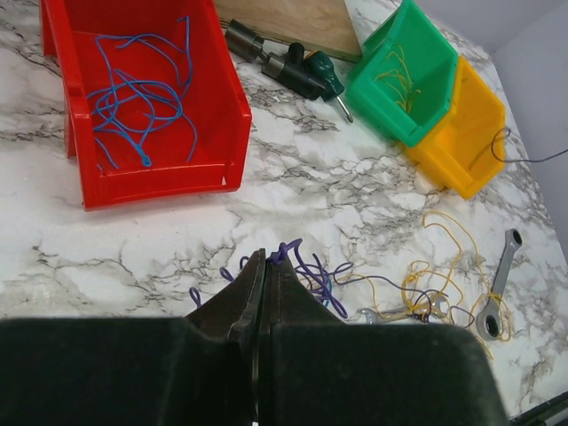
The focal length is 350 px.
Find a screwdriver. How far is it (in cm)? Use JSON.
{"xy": [318, 64], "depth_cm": 41.3}
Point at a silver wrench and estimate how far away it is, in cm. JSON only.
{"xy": [488, 321], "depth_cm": 47.5}
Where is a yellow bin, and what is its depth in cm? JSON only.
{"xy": [460, 145], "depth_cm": 57.4}
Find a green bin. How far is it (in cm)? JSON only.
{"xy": [401, 83], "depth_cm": 52.5}
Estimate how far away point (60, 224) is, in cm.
24.4
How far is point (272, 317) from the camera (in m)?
0.078
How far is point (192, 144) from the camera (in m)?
0.317
